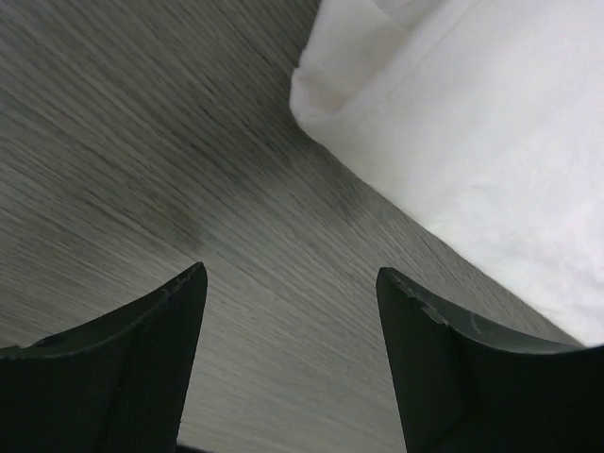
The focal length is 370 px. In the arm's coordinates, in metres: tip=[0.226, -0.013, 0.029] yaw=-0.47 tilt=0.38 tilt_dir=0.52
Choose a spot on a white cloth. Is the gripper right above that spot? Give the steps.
White cloth: at (462, 106)
Spot straight below the gripper: (286, 248)
Gap right in the picture ~ 0.071 m
Gap up in the picture ~ 0.059 m
Picture right, in the arm's axes = (cos(yaw), sin(yaw)) = (cos(-0.47), sin(-0.47)) = (0.892, -0.453)
Picture up, in the arm's axes = (-sin(yaw), cos(yaw)) = (0.453, 0.892)
Move = gap right * picture right + gap up * picture up = 0.071 * (0.892, -0.453) + 0.059 * (0.453, 0.892) = (0.090, 0.020) m
New position = tip + move = (0.226, -0.013) + (0.090, 0.020) = (0.316, 0.007) m
Length of the move = sqrt(0.090**2 + 0.020**2) = 0.092 m
Lined up (within 0.02 m)? 0.092 >= 0.02, so no
